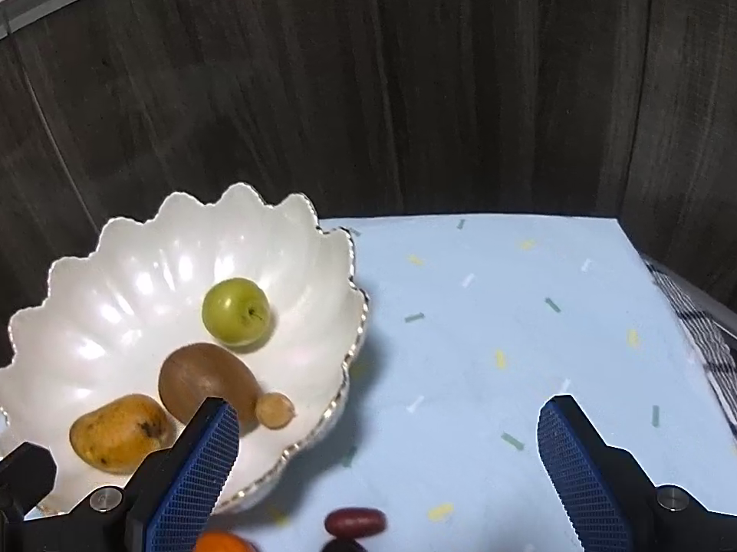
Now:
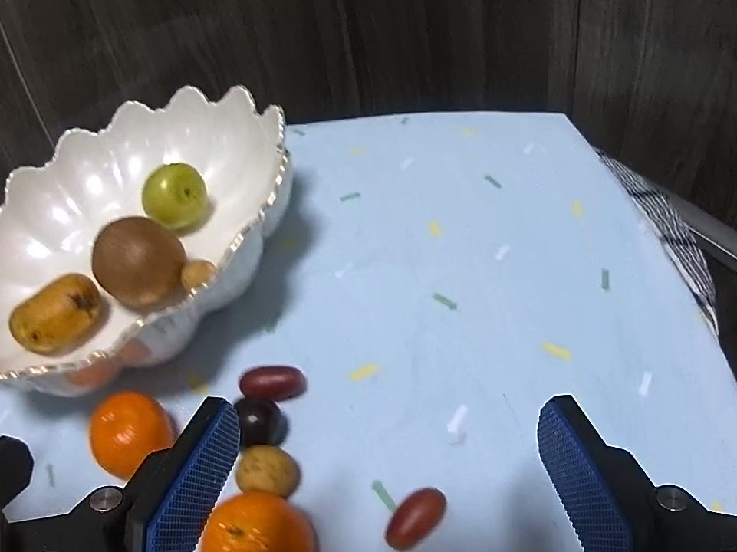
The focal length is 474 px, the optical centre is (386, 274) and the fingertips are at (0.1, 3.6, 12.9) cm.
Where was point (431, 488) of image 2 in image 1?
out of view
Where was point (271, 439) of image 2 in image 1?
out of view
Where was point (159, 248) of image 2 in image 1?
[232, 383]
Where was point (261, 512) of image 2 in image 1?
out of view
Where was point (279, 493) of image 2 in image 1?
out of view
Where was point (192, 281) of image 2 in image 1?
[267, 416]
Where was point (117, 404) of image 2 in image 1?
[209, 546]
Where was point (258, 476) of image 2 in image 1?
out of view
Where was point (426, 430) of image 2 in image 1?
out of view
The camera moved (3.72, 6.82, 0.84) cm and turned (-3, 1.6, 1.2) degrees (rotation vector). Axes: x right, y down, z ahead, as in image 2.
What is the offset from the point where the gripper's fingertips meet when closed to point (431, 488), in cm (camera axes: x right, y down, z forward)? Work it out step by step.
Match in image 1: out of view, so can't triangulate
Depth ≈ 18.0 cm
Right of the camera ≈ 1.8 cm
Down from the camera ≈ 8.8 cm
Offset = (right, down, depth) - fingertips = (1.8, 8.8, 18.0) - (0.1, 3.6, 12.9) = (1.7, 5.2, 5.1) cm
Between the fingers? no
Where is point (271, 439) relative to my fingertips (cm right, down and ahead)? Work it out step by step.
Match in image 1: out of view, so can't triangulate
Depth ≈ 20.3 cm
Right of the camera ≈ -5.3 cm
Down from the camera ≈ 7.6 cm
Offset = (right, down, depth) - fingertips = (-5.3, 7.6, 20.3) - (0.1, 3.6, 12.9) = (-5.4, 4.0, 7.4) cm
Between the fingers? no
